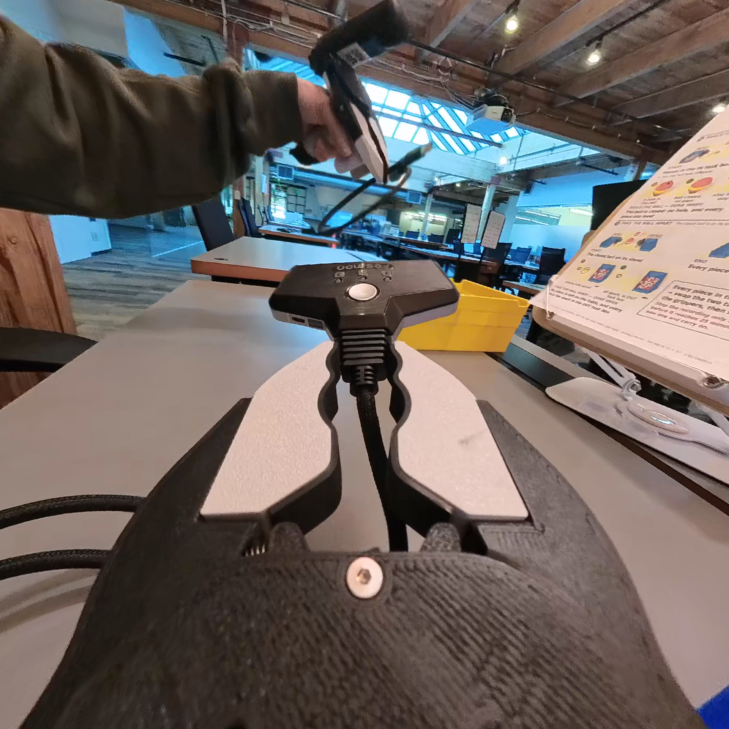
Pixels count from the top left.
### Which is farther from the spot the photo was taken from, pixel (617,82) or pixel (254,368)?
Pixel (617,82)

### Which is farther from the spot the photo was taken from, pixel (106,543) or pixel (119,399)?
Pixel (119,399)

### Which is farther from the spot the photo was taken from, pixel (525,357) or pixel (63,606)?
Pixel (525,357)

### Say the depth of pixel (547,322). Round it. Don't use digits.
Forty-three centimetres

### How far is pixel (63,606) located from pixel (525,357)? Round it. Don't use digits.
Sixty-four centimetres

